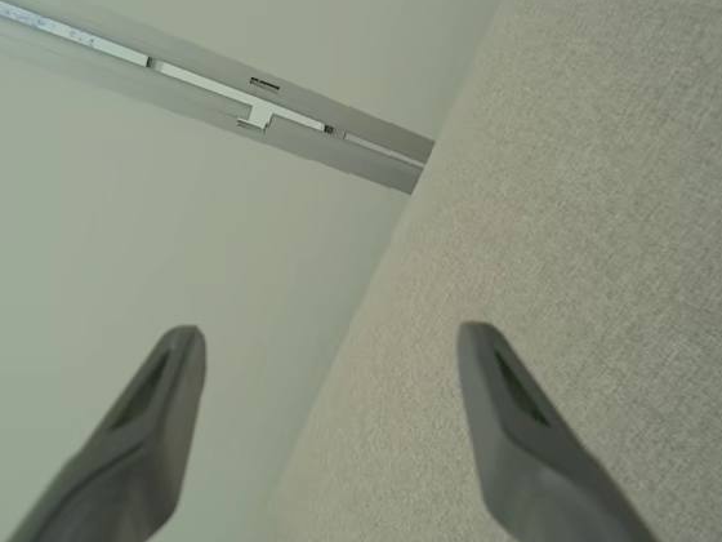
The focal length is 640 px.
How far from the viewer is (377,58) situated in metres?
0.755

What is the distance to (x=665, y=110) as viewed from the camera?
246mm

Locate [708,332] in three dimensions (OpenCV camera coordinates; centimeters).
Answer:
(10.5, 1.9, 20.1)

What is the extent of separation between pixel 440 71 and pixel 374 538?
0.573 metres

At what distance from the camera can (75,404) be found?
2.903 feet

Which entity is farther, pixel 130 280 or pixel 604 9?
pixel 130 280

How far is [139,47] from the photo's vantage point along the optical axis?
0.711m

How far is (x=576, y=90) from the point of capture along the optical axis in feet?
1.006

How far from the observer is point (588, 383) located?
0.785 ft

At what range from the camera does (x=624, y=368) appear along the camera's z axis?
0.226 m

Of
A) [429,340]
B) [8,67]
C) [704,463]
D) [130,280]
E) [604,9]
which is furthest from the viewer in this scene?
[130,280]

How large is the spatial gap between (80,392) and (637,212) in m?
0.833

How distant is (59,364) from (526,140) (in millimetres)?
750

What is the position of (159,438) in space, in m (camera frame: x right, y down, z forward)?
(-0.027, 0.023, 0.083)

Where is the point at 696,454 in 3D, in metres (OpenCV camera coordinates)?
(0.099, 0.054, 0.193)

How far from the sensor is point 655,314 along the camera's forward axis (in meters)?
0.221

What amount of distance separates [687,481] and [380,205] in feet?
2.159

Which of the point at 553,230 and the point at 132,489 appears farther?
the point at 553,230

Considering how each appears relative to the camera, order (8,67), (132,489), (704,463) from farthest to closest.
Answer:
(8,67) > (704,463) > (132,489)

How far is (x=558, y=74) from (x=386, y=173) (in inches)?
19.38

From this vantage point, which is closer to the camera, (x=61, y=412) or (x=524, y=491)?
(x=524, y=491)

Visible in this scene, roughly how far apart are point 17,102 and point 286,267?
0.380 metres

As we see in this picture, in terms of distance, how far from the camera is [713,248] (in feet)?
0.684
